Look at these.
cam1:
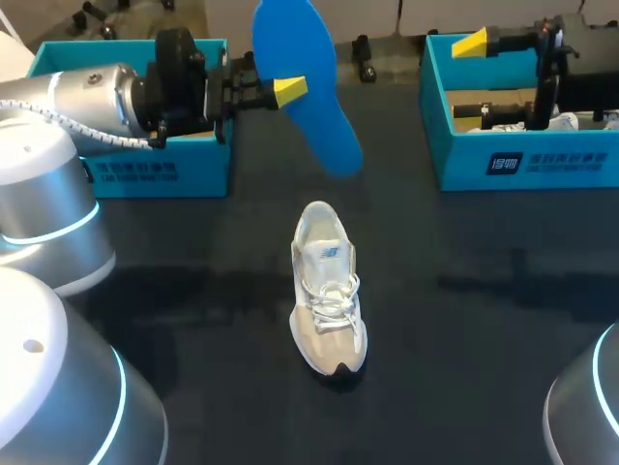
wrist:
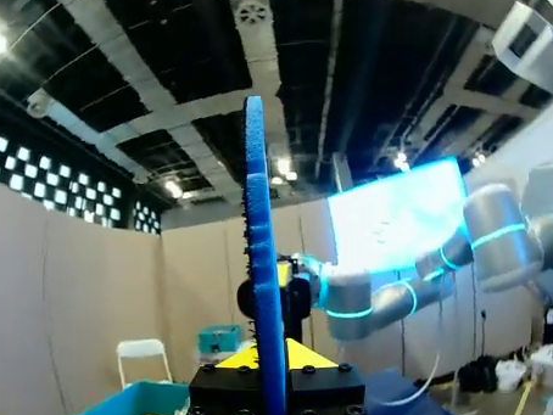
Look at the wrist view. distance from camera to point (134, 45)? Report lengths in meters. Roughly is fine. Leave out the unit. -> 3.3
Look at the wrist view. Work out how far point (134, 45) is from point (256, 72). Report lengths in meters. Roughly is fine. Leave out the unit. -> 2.3
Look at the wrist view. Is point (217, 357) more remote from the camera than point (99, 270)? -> no
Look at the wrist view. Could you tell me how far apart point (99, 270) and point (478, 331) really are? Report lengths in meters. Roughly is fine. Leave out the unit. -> 3.6
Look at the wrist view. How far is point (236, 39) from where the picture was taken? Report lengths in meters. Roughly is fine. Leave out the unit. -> 3.7
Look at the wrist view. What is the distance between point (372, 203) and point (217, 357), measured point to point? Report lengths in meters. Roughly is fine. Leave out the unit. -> 1.6
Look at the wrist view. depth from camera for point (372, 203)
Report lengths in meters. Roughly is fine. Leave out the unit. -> 1.8
